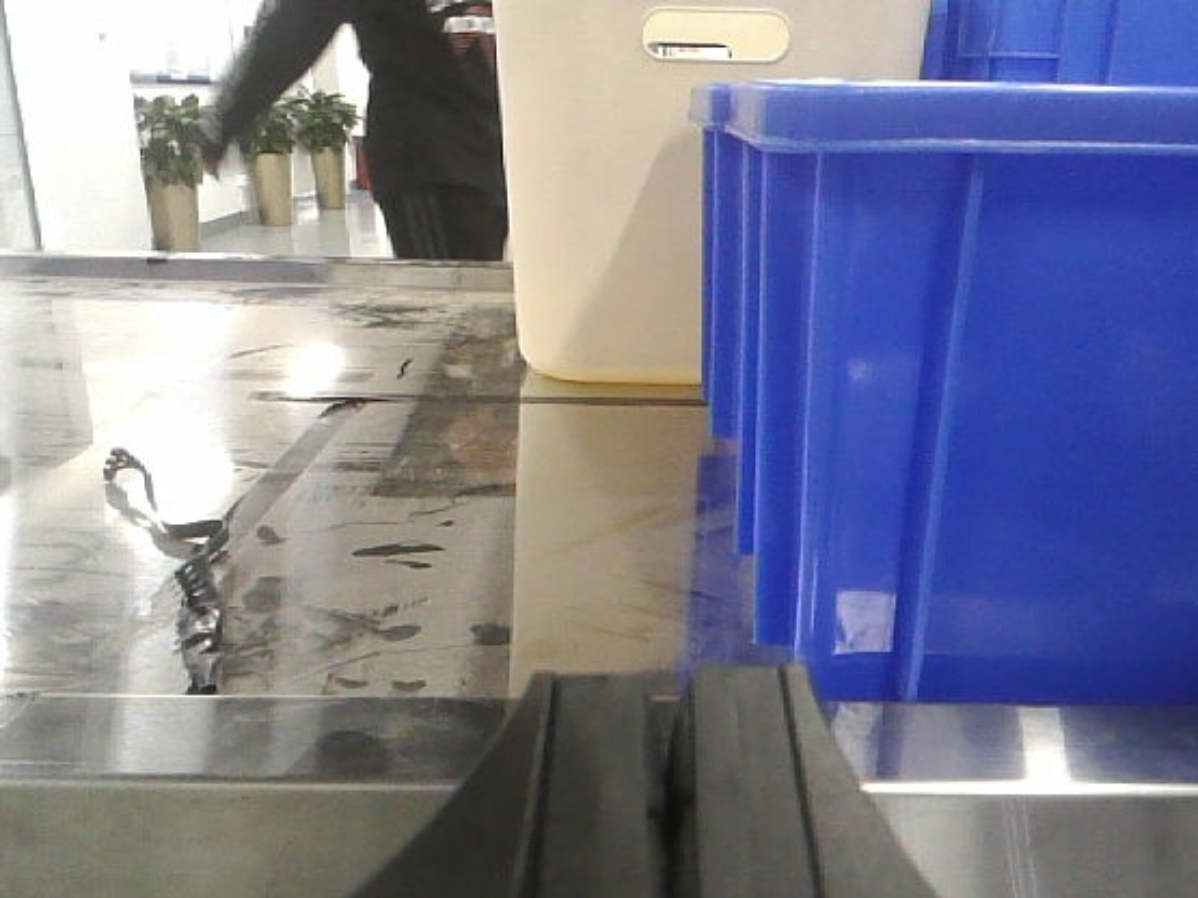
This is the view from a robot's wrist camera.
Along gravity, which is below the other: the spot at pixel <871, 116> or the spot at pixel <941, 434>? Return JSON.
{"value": "spot at pixel <941, 434>"}
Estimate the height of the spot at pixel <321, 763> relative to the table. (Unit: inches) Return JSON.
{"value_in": 0.7}
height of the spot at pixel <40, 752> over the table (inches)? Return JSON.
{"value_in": 0.7}
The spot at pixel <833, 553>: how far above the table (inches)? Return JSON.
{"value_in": 2.1}
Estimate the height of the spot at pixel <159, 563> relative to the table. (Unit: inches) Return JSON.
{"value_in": 0.0}
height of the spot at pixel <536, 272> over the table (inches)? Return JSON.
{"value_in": 2.5}
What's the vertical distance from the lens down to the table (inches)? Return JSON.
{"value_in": 6.6}
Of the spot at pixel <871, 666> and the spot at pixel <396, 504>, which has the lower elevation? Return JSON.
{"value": "spot at pixel <396, 504>"}
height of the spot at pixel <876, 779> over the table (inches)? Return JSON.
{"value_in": 0.6}
